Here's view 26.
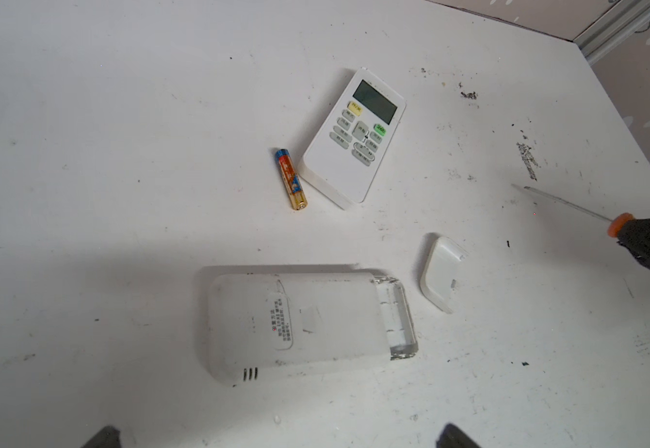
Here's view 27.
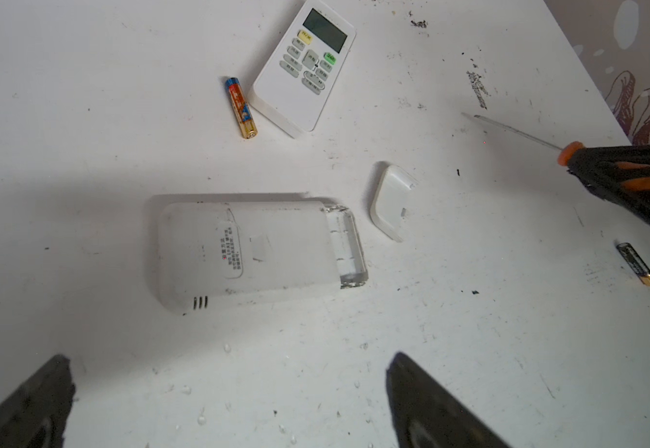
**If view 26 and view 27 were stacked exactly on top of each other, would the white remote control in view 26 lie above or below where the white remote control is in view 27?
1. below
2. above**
1. below

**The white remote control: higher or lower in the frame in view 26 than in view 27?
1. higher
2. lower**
2. lower

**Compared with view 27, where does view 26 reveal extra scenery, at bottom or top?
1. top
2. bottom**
1. top

